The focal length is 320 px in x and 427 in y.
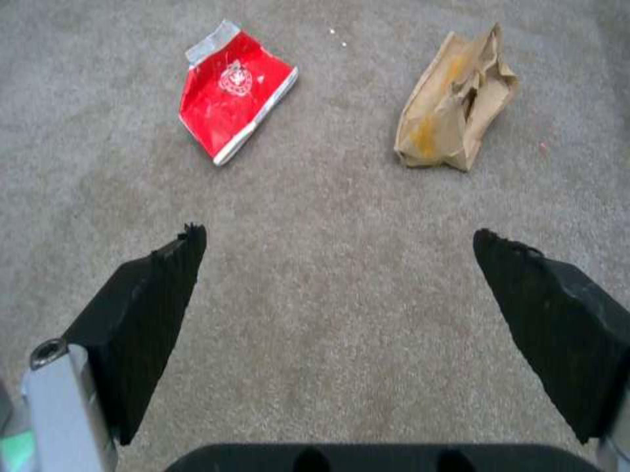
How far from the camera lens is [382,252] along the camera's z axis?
33.1cm

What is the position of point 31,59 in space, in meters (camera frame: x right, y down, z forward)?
(-0.417, -0.195, 0.466)

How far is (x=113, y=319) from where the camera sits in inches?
2.89

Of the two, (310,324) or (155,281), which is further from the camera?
(310,324)

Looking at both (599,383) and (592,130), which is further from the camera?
(592,130)

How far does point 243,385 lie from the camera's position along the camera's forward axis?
270 mm

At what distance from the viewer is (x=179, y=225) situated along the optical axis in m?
0.341

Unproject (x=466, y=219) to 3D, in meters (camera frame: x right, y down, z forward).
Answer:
(0.167, -0.014, 0.352)

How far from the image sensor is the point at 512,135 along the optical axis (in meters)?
0.415

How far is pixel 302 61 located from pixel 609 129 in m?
0.423

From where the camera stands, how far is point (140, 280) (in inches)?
3.33

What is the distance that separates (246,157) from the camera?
15.24 inches

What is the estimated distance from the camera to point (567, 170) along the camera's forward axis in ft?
1.277

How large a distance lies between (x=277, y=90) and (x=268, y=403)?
11.50 inches

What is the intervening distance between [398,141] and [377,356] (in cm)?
18.8

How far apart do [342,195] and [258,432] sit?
0.665 feet
